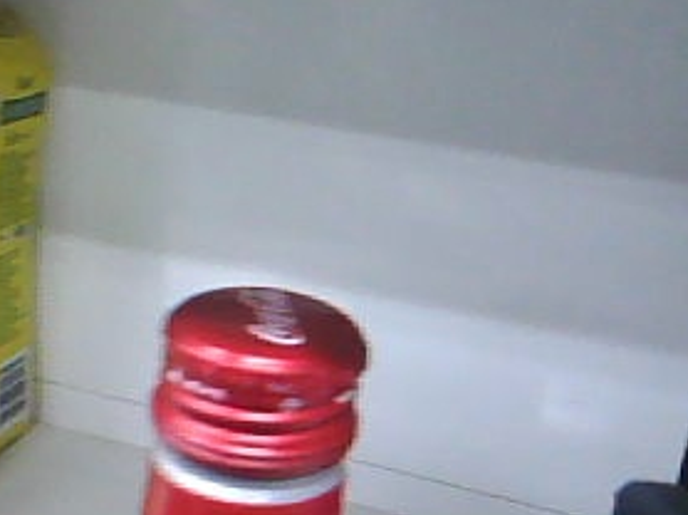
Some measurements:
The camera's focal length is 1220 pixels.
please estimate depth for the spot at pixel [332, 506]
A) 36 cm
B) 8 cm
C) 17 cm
C
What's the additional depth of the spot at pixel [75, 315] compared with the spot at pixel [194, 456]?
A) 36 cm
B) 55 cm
A
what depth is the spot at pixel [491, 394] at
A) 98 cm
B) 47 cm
B
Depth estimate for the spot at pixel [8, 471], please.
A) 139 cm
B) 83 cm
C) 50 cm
C
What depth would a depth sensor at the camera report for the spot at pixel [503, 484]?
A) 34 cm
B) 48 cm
B
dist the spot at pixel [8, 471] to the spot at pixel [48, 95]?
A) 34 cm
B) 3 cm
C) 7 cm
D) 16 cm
D
